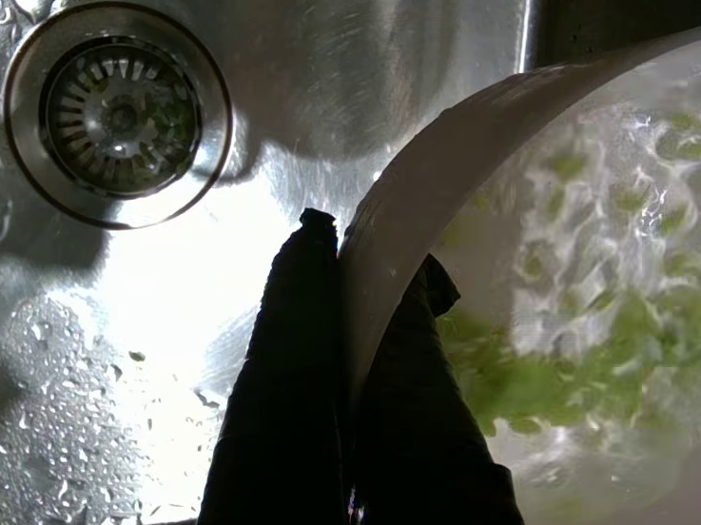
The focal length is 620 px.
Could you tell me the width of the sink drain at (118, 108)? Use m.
0.118 m
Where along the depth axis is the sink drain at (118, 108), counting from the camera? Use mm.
336 mm
